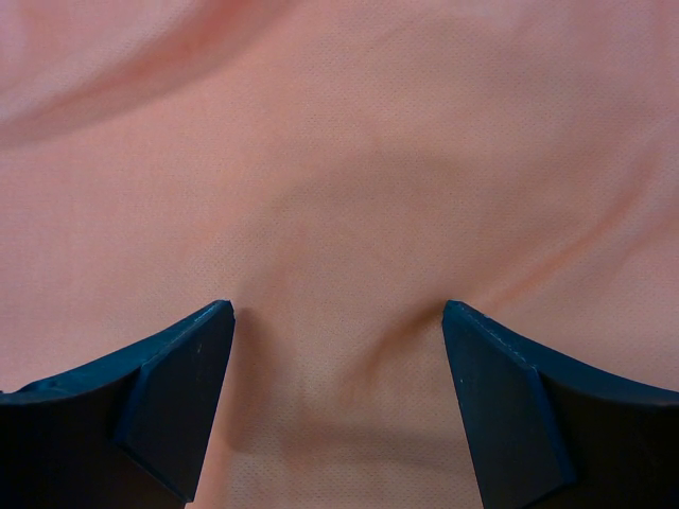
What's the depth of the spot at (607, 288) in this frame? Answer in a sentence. The camera sees the spot at (607, 288) at a depth of 14.7 cm.
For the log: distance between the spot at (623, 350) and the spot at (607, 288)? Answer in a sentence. Measured point to point, the spot at (623, 350) and the spot at (607, 288) are 2.2 cm apart.
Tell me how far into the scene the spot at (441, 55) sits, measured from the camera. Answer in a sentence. Seen from the camera, the spot at (441, 55) lies at a depth of 16.0 cm.
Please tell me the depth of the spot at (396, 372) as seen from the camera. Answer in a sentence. The spot at (396, 372) is at a depth of 15.1 cm.
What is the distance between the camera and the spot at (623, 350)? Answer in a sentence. The depth at the spot at (623, 350) is 14.4 cm.
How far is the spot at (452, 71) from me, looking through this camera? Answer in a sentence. The depth of the spot at (452, 71) is 16.0 cm.
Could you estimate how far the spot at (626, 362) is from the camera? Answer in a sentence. The depth at the spot at (626, 362) is 14.4 cm.
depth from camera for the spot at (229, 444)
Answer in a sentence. From where the picture was taken, the spot at (229, 444) is about 15.5 cm away.
